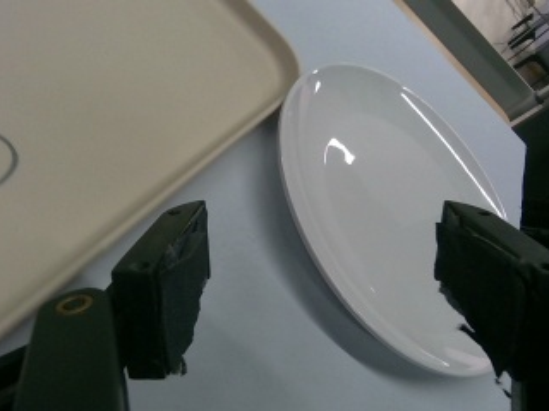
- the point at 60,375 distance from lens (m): 0.05
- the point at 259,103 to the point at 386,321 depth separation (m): 0.03
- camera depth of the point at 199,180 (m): 0.17
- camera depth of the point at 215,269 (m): 0.15
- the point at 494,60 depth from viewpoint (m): 1.61
